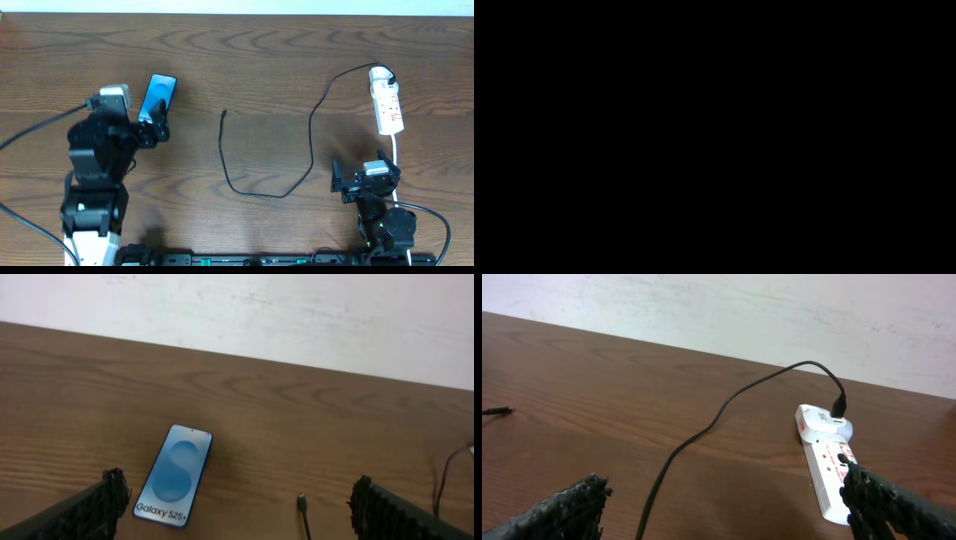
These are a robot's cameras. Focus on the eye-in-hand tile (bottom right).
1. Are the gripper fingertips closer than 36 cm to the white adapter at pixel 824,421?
Yes.
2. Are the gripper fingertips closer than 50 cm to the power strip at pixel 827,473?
Yes.
